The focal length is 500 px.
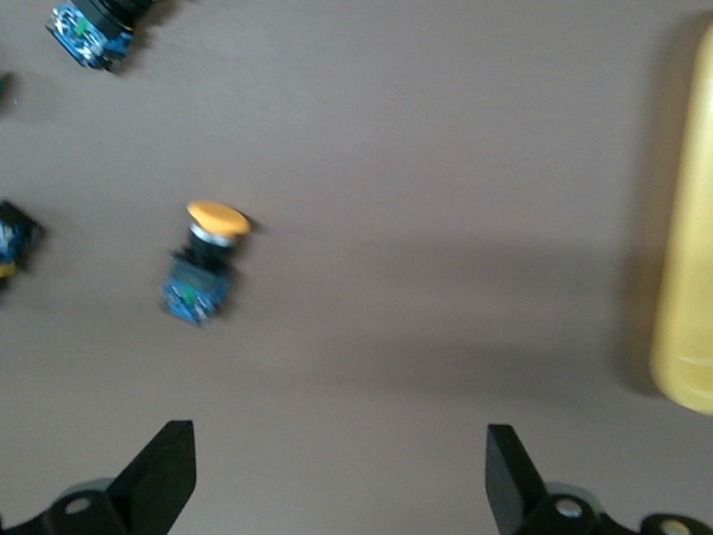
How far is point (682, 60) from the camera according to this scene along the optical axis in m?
0.302

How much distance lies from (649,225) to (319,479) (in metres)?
0.311

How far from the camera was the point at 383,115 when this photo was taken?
0.329 meters

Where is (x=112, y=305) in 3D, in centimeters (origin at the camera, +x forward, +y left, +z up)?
(38.1, 18.4, -2.8)

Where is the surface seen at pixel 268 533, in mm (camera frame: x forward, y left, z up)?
(415, 73, -219)

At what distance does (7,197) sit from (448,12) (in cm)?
33.8

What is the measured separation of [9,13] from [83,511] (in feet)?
1.195

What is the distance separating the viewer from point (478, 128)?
32.5 centimetres

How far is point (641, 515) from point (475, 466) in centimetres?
13.7

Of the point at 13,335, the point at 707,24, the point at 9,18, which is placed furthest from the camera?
the point at 13,335

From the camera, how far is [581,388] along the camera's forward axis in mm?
360

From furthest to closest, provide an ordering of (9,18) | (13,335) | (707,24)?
(13,335) > (9,18) > (707,24)

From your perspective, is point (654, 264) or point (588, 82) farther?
point (654, 264)

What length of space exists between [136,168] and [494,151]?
25.0cm

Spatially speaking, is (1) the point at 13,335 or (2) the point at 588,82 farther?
(1) the point at 13,335

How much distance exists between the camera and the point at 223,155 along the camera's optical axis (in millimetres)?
346

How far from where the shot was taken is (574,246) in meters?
0.336

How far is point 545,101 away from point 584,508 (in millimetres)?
278

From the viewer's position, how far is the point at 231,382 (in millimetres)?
387

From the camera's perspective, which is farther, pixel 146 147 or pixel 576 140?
pixel 146 147

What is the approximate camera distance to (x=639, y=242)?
1.086 feet

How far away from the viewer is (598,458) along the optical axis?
1.219ft

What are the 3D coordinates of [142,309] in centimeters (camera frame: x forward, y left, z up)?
(38.0, 16.1, -3.1)
